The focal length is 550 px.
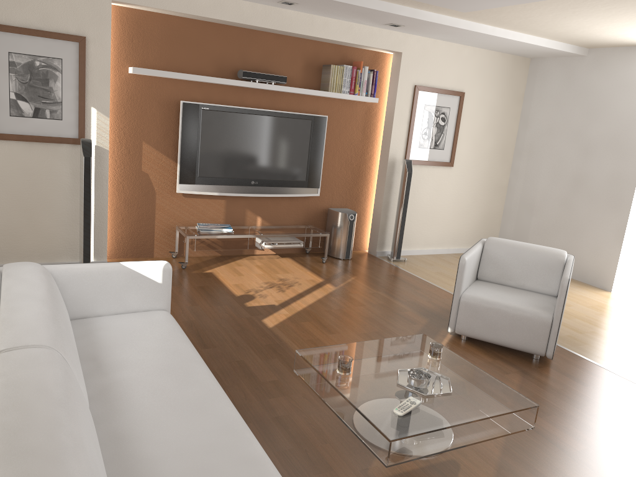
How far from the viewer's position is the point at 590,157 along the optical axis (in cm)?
622

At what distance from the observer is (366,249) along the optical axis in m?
6.75

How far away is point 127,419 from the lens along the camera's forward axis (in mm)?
2101

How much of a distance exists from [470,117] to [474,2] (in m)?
2.61

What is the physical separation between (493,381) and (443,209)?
4.14 metres

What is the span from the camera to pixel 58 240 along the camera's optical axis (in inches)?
190

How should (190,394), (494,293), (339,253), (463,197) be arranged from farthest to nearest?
(463,197)
(339,253)
(494,293)
(190,394)

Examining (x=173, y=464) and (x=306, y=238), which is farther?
(x=306, y=238)

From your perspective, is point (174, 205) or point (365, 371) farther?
point (174, 205)

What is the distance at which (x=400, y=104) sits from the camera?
6159 mm

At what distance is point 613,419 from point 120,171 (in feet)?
14.5

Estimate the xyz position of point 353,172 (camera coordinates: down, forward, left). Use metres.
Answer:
(-0.77, 6.39, -0.41)

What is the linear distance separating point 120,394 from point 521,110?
6.30 m

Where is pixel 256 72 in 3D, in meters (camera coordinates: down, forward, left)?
(-1.63, 5.39, 0.60)

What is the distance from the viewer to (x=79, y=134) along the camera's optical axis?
4.68 metres

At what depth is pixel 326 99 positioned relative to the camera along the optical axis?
599 centimetres

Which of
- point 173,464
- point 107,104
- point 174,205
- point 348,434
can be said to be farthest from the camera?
point 174,205

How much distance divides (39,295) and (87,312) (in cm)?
68

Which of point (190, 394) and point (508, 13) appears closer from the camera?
point (190, 394)

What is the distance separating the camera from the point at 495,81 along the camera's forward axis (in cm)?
673

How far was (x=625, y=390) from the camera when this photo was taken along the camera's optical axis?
12.0 feet

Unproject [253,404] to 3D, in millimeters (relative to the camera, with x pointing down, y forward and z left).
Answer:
(905, 3011, 351)

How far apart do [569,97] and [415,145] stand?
1.89 meters
